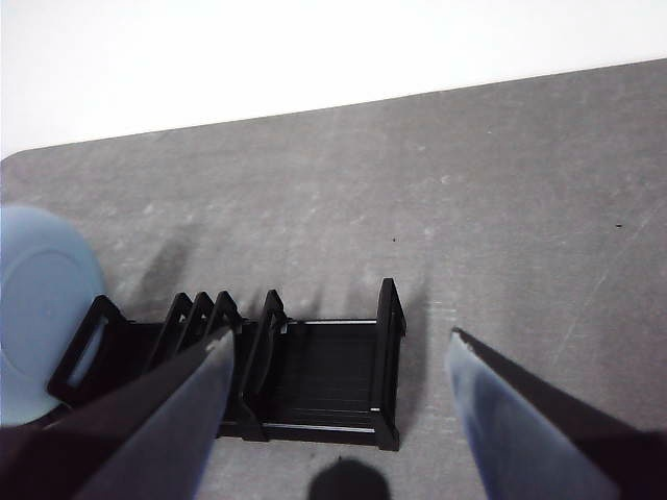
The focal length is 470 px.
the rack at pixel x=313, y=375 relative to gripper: left: 1.0 inches, down: 7.8 inches, forward: 9.9 inches
